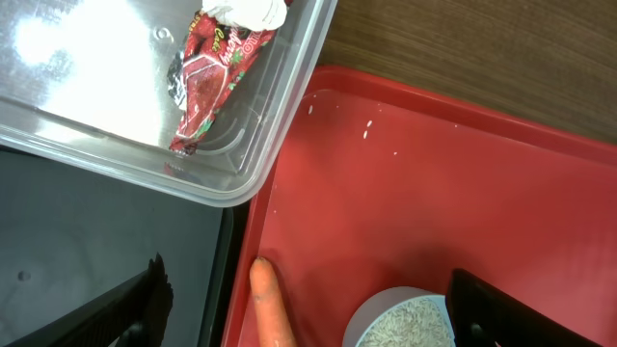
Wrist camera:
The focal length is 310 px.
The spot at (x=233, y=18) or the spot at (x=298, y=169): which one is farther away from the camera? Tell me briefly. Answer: It would be the spot at (x=298, y=169).
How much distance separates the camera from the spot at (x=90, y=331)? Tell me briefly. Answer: Close to 6.3 centimeters.
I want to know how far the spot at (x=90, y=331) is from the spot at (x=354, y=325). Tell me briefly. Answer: I get 21.7 centimeters.
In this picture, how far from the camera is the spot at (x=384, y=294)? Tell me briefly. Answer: Roughly 25.4 centimeters.
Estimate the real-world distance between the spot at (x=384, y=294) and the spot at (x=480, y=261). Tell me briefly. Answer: Somewhere around 9.7 centimeters.
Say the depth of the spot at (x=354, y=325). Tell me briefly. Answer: It's roughly 24.5 centimeters from the lens.
